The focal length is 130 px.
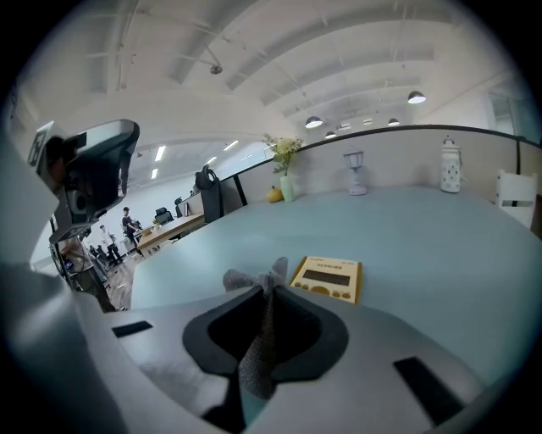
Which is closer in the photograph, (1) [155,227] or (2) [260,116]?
(1) [155,227]

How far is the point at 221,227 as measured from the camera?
1.806ft

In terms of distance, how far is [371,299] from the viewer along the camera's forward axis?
0.357ft

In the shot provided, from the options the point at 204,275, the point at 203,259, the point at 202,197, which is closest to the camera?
the point at 204,275

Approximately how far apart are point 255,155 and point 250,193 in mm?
5166

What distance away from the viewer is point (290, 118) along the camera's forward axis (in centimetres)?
446.6

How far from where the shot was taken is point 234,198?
1.041 metres

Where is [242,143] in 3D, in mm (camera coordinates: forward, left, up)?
(4952, 1232, 3323)

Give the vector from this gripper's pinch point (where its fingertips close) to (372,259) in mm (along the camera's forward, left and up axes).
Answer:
(52, -159, -6)

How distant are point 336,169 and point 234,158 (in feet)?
21.204

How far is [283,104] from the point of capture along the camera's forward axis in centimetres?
355.4

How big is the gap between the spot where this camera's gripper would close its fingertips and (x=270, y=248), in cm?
17.8

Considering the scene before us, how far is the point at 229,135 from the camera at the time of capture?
107.26 inches

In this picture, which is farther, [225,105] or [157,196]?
[157,196]

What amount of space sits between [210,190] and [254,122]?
11.686 ft

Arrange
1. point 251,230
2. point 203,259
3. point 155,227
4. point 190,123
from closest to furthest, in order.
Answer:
point 203,259 < point 251,230 < point 155,227 < point 190,123

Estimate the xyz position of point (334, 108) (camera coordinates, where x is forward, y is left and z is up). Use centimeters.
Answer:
(395.5, -259.4, 461.7)

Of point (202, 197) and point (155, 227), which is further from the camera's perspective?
point (155, 227)

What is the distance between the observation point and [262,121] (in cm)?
350.0

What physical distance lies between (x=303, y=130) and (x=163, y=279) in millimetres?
7326

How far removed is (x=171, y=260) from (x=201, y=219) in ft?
3.028

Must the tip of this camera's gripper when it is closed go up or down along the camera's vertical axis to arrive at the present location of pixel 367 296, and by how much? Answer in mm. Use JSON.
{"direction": "down", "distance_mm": 35}

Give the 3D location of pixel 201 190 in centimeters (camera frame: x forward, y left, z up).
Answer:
(111.0, 65.7, 28.9)

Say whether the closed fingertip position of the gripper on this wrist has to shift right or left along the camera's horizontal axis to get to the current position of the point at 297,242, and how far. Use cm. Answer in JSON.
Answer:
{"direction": "right", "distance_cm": 6.6}

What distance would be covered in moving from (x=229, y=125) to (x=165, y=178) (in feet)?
13.997

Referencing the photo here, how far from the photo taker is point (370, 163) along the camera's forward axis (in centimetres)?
44.5

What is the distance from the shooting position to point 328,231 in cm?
27.6
